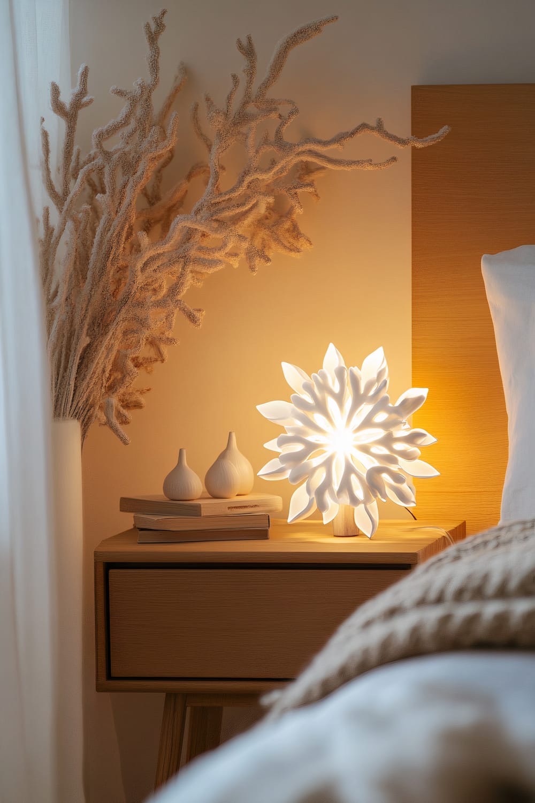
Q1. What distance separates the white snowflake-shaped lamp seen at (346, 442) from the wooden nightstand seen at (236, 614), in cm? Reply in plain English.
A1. A string stretched from the white snowflake-shaped lamp seen at (346, 442) to the wooden nightstand seen at (236, 614) would measure 29 cm.

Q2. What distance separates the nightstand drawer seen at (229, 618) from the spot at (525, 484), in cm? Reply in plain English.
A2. A string stretched from the nightstand drawer seen at (229, 618) to the spot at (525, 484) would measure 46 cm.

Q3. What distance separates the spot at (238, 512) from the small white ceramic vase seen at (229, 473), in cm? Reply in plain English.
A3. A string stretched from the spot at (238, 512) to the small white ceramic vase seen at (229, 473) would measure 6 cm.

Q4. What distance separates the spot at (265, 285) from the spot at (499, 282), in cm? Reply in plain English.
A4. A string stretched from the spot at (265, 285) to the spot at (499, 282) would measure 40 cm.

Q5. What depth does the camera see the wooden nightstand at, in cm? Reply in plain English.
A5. In camera coordinates, the wooden nightstand has a depth of 152 cm.

